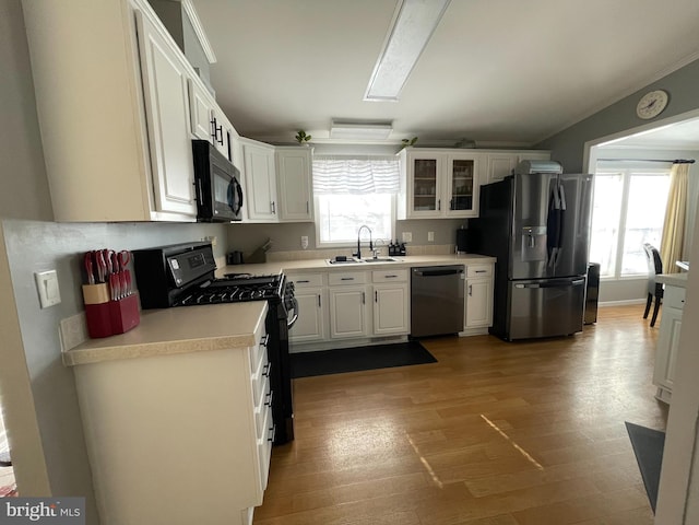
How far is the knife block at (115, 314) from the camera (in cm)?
111.1
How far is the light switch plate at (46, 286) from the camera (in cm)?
93.1
